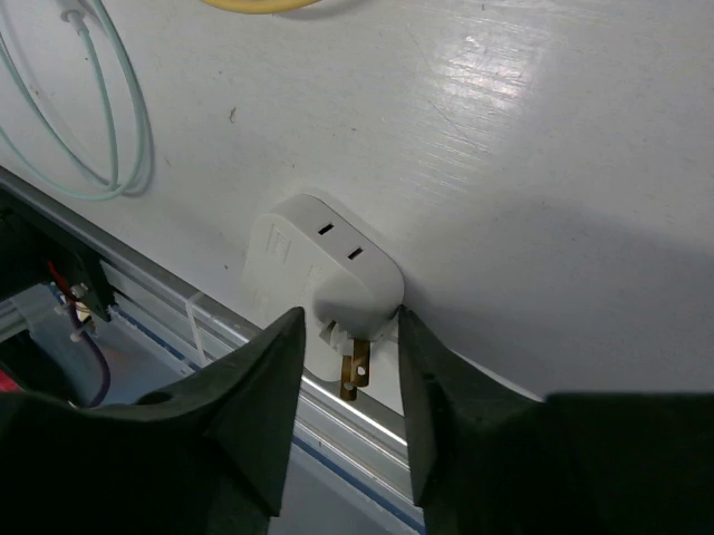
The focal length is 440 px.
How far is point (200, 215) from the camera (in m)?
0.199
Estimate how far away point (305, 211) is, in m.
0.144
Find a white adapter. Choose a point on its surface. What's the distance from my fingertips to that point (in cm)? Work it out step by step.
Where the fingertips would meet: pixel (350, 319), depth ≈ 14.9 cm
White adapter: pixel (310, 261), depth ≈ 14.2 cm
Forward = object depth - fingertip depth = 14.2 - 14.9 = -0.7 cm
Right of the fingertips ≈ -1.3 cm
Down from the fingertips ≈ -2.0 cm
Total distance = √(forward² + right² + down²) = √((-0.7)² + (-1.3)² + (-2.0)²) = 2.5 cm
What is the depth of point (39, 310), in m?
0.542
